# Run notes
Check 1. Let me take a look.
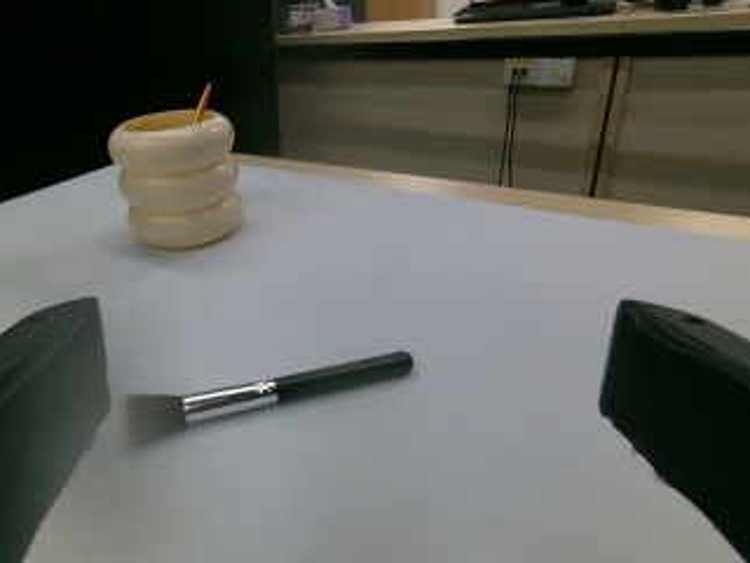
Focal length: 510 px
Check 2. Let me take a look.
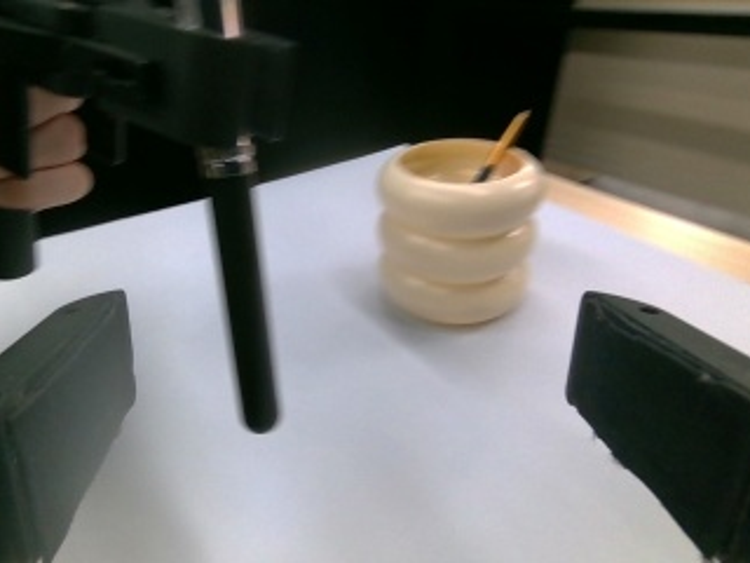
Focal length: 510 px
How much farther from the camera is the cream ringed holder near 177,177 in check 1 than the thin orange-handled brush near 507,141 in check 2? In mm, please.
70 millimeters.
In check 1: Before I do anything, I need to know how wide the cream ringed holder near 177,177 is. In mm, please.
93 millimeters.
